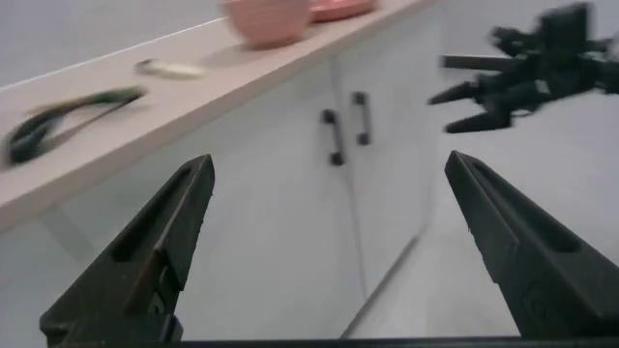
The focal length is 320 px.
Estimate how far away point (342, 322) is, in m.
0.823
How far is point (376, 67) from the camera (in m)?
0.585
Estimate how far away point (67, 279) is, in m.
0.300
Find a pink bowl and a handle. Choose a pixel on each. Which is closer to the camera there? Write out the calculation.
Pink bowl: pixel (269, 20), depth ≈ 45.9 cm
Handle: pixel (330, 115), depth ≈ 52.1 cm
Compare the depths: 45.9 < 52.1
Answer: pink bowl
